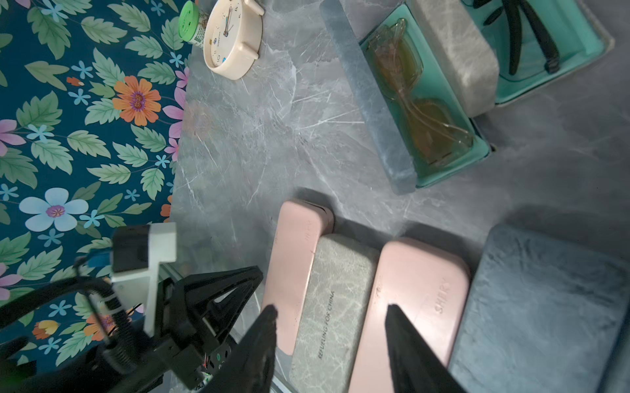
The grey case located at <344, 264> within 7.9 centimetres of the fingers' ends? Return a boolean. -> False
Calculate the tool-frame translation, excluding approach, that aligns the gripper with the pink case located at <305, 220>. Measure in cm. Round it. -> Left by 2 centimetres, down by 5 centimetres.
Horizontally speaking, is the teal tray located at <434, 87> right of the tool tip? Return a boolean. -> True
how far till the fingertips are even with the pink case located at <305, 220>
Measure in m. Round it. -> ~0.15 metres.
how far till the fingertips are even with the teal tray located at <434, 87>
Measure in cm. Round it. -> ~15 centimetres.
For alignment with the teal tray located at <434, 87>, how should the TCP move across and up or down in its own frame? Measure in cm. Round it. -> Right by 10 centimetres, up by 8 centimetres.
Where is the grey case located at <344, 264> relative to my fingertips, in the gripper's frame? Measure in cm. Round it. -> Right by 2 centimetres, down by 6 centimetres, forward by 10 centimetres.
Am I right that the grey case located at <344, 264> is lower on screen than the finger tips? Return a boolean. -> False.
